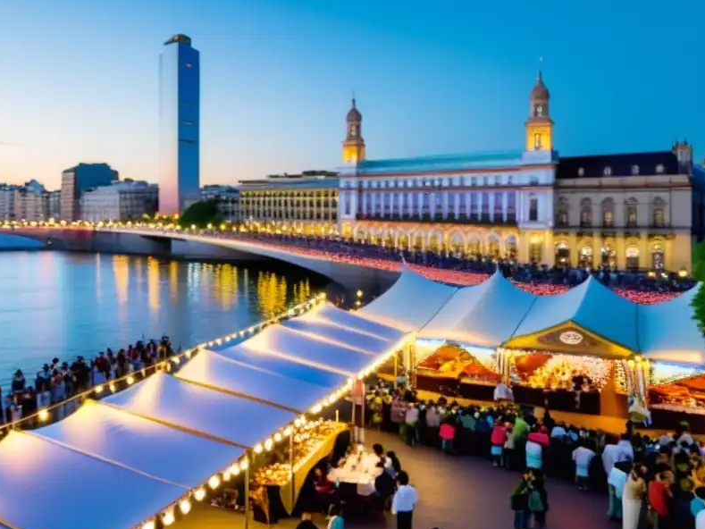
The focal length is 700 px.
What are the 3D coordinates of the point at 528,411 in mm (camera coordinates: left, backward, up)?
(-3690, -14876, -3096)

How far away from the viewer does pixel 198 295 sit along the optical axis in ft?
157

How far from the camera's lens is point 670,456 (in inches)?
410

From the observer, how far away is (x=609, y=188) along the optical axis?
60505mm

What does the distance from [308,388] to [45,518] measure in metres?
5.43

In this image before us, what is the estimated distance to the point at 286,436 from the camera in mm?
10553

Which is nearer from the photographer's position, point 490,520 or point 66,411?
point 490,520

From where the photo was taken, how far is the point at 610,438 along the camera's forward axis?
38.9 feet

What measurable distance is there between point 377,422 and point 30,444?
785 cm

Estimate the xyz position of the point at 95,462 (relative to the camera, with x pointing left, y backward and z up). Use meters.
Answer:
(2.62, -6.94, -2.02)

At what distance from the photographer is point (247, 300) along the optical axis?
4562 centimetres

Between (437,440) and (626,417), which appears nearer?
(437,440)

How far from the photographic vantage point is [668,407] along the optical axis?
1462 cm

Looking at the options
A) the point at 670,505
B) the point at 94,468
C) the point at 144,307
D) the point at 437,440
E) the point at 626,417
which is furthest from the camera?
the point at 144,307

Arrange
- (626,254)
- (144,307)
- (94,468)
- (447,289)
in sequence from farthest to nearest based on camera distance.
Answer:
(626,254) → (144,307) → (447,289) → (94,468)

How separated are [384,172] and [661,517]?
234 ft

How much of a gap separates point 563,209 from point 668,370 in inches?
1979

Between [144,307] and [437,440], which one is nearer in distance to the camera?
[437,440]

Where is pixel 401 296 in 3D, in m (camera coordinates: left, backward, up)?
(-1.36, -19.55, -0.89)

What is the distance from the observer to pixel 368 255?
4436 centimetres

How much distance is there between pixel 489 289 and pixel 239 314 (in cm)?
2309

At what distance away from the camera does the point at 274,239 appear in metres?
55.0

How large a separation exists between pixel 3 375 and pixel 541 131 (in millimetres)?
53251
